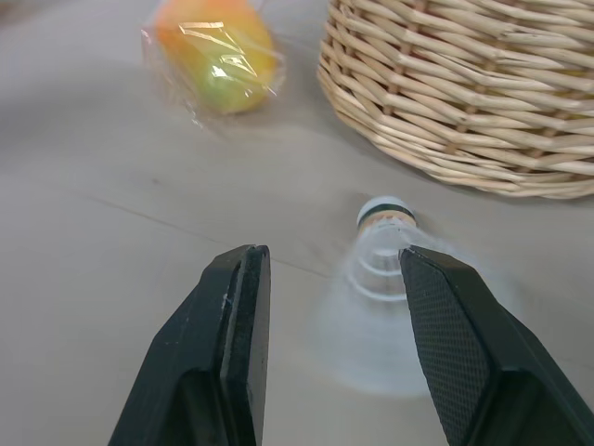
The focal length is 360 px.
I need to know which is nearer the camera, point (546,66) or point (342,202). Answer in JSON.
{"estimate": "point (546,66)"}

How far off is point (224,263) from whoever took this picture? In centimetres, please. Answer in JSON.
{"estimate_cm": 8.0}

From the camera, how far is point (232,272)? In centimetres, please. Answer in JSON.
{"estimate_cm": 7.5}

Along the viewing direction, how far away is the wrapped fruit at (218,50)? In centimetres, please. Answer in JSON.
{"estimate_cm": 20.5}

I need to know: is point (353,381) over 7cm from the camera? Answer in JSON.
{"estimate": true}

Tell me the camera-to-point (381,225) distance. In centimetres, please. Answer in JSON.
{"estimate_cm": 16.7}

